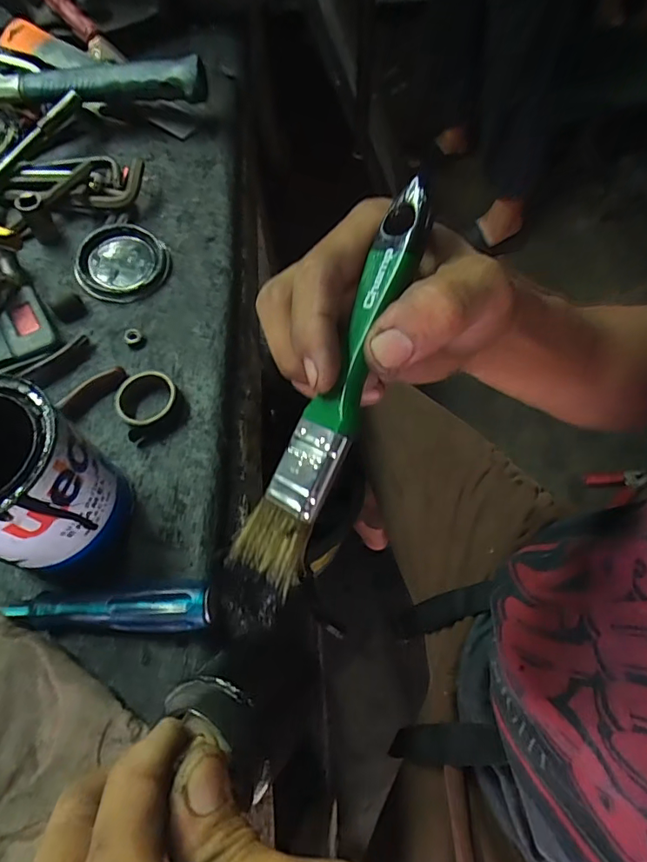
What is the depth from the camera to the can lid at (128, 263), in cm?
41.9
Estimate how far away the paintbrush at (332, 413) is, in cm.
19.0
